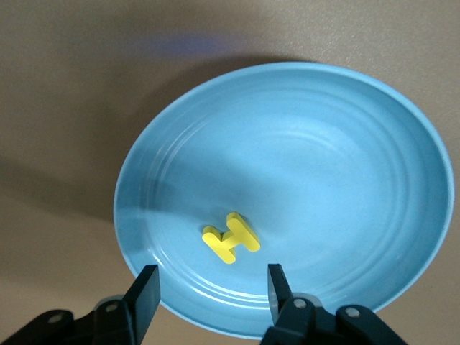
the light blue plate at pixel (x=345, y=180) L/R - right
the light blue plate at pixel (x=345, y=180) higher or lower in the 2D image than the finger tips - higher
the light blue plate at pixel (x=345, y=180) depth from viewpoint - 17 cm
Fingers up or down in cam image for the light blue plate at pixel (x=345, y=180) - up
